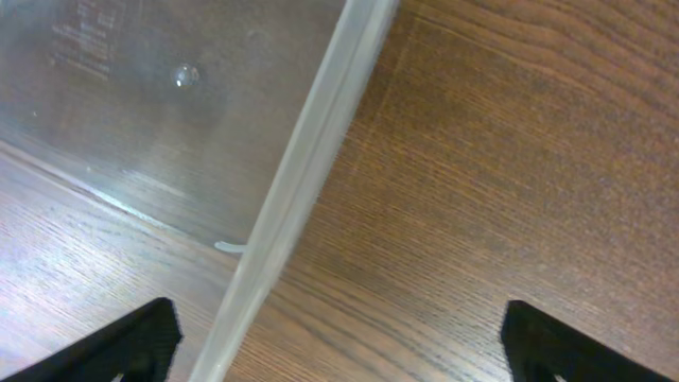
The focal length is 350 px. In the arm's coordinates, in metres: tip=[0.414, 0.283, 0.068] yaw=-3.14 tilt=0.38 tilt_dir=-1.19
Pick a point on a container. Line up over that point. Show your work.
Container: at (180, 100)
Going straight down, the gripper lands at: (360, 249)
Gap right in the image: about -0.093 m
Gap up in the image: about 0.075 m
Image right, in the arm's axes = (cos(yaw), sin(yaw)) = (cos(-3.14), sin(-3.14)) = (-1.000, -0.002)
Image up, in the arm's axes = (-sin(yaw), cos(yaw)) = (0.002, -1.000)
Move = gap right * image right + gap up * image up = -0.093 * (-1.000, -0.002) + 0.075 * (0.002, -1.000) = (0.093, -0.075) m
Target = tip + move = (0.414, 0.283) + (0.093, -0.075) = (0.507, 0.208) m
Length of the move = sqrt(0.093^2 + (-0.075)^2) = 0.119 m
Lined up before moving (within 0.02 m)? 0.119 >= 0.02, so no
